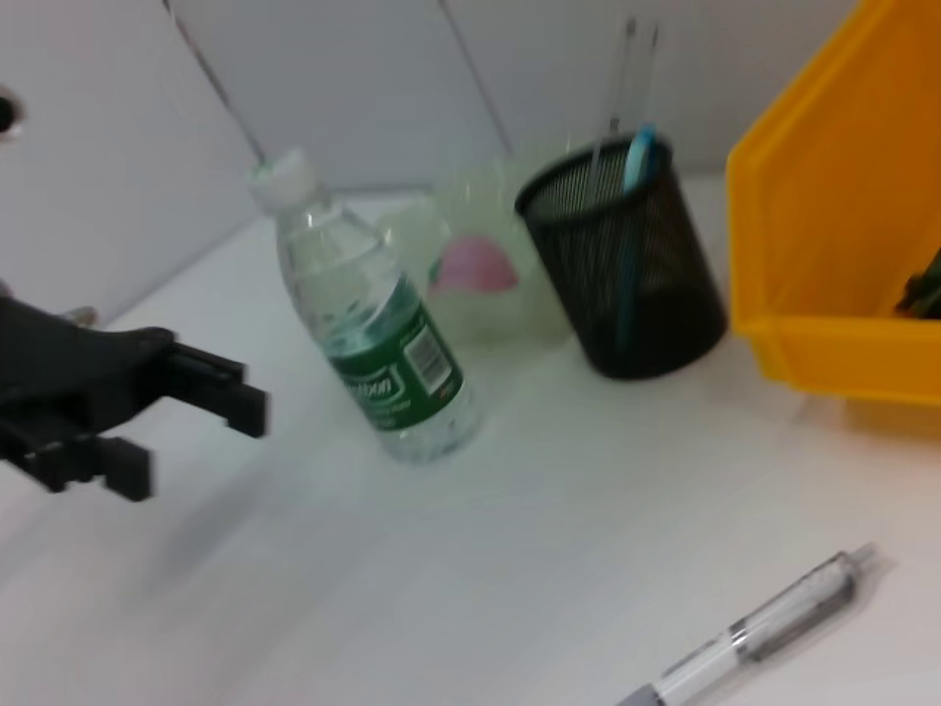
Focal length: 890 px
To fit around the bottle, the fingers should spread 5.6 cm.
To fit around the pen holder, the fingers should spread 7.3 cm.
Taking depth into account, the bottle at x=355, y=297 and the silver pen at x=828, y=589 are 24.8 cm apart.
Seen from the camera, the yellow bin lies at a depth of 39.9 cm.
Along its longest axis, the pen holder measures 12.5 cm.
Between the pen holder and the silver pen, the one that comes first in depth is the silver pen.
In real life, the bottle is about 17.6 cm long.
